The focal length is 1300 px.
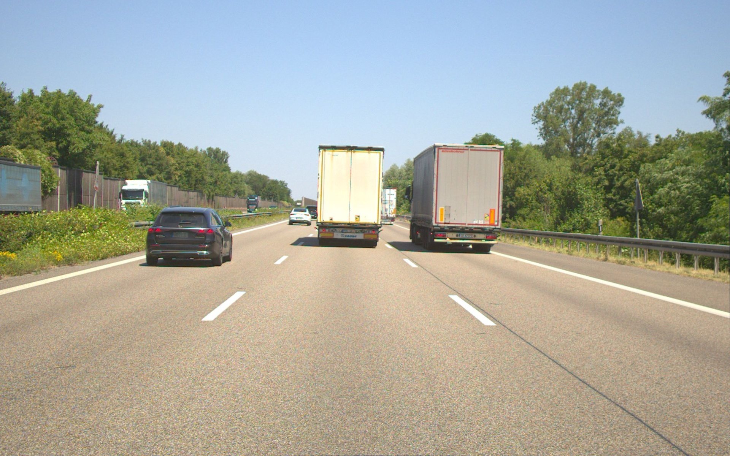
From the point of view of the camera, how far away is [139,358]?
13.0m

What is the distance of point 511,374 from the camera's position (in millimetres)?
12208

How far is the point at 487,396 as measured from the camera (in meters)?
10.7

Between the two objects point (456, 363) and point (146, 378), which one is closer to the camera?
point (146, 378)

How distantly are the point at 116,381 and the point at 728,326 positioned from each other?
9.64 metres

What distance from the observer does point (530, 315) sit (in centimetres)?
1920

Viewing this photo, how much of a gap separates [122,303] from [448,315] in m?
5.16

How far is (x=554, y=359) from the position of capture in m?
13.5

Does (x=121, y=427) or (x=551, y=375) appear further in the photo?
(x=551, y=375)

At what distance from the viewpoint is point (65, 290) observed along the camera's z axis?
2316 centimetres

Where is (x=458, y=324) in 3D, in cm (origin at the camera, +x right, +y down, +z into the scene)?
(129, 135, 1743)

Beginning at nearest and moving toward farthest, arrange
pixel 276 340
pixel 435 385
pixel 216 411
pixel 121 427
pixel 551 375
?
pixel 121 427 < pixel 216 411 < pixel 435 385 < pixel 551 375 < pixel 276 340

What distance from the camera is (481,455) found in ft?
26.7

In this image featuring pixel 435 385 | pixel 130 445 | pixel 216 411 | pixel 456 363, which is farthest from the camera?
pixel 456 363

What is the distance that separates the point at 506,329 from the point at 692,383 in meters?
5.26

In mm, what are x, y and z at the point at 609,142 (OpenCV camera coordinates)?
(14831, -4843, 78299)

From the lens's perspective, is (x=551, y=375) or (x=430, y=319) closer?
(x=551, y=375)

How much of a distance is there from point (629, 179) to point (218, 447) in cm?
7072

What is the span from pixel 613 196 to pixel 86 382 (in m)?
64.6

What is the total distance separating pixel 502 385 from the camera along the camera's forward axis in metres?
11.4

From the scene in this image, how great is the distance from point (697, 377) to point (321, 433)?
479cm

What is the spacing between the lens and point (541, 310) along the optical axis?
66.3ft

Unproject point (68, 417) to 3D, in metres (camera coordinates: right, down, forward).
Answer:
(-2.12, 1.39, 9.41)
